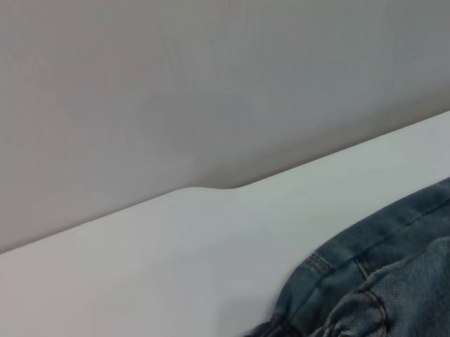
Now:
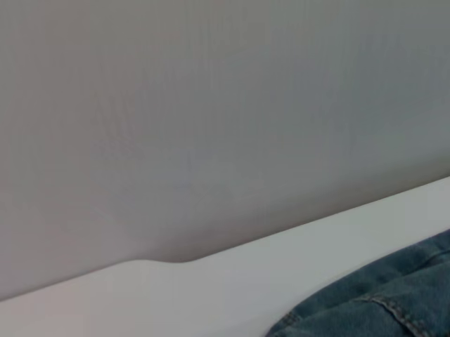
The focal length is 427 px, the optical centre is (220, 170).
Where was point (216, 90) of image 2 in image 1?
[264, 26]
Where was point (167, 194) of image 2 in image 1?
[218, 129]
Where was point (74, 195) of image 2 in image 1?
[135, 133]
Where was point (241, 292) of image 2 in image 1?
[289, 215]
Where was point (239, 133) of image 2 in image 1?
[286, 66]
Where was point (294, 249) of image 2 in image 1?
[338, 174]
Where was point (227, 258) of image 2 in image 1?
[274, 185]
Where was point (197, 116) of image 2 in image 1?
[246, 52]
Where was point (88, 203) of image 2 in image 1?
[148, 140]
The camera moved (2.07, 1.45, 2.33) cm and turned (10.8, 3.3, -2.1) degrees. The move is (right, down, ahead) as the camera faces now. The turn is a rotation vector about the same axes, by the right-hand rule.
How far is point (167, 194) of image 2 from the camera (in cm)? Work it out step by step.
In image 1: (218, 129)
Lens distortion: small
With the camera's turn undone = (218, 129) rotated by (-10.8, -3.3, 2.1) degrees = (193, 209)
Parallax in x = 193 - 167 = 26 px
Pixels from centre = 193 - 220 = -27 px
Depth = (focal length × move right - pixels from centre × move ahead) / parallax = (427 × 2.07 - (-27) × 2.33) / 26 = (883.89 - (-62.91)) / 26 = 946.8 / 26 = 36.4 cm
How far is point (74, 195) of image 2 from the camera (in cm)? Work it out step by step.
In image 1: (135, 133)
Lens distortion: small
With the camera's turn undone = (135, 133) rotated by (-10.8, -3.3, 2.1) degrees = (109, 210)
Parallax in x = 109 - 74 = 35 px
Pixels from centre = 109 - 220 = -111 px
Depth = (focal length × move right - pixels from centre × move ahead) / parallax = (427 × 2.07 - (-111) × 2.33) / 35 = (883.89 - (-258.63)) / 35 = 1142.52 / 35 = 32.6 cm
